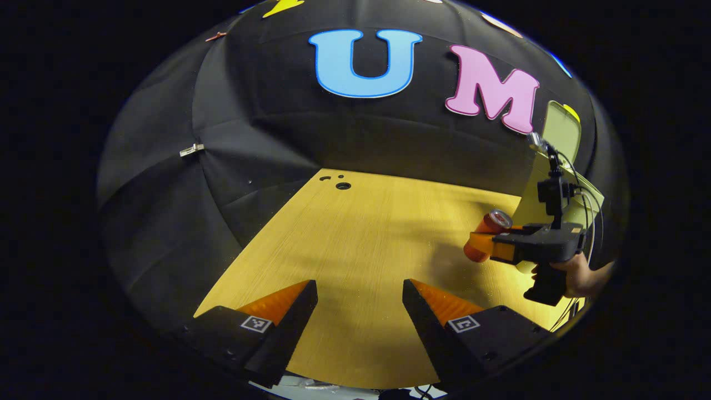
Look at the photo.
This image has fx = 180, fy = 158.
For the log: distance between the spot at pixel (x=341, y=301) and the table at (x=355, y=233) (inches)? 7.6 inches
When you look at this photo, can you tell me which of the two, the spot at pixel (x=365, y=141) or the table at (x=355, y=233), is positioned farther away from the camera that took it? the spot at pixel (x=365, y=141)
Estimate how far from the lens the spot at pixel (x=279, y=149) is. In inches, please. 24.4 inches
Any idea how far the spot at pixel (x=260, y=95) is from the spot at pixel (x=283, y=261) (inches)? 24.8 inches
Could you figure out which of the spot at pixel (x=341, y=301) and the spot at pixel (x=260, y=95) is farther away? the spot at pixel (x=260, y=95)
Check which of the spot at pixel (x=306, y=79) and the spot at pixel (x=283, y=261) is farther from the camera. the spot at pixel (x=306, y=79)
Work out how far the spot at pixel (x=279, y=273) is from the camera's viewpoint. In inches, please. 11.9 inches
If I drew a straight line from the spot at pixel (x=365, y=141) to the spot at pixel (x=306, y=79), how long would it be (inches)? 12.7 inches
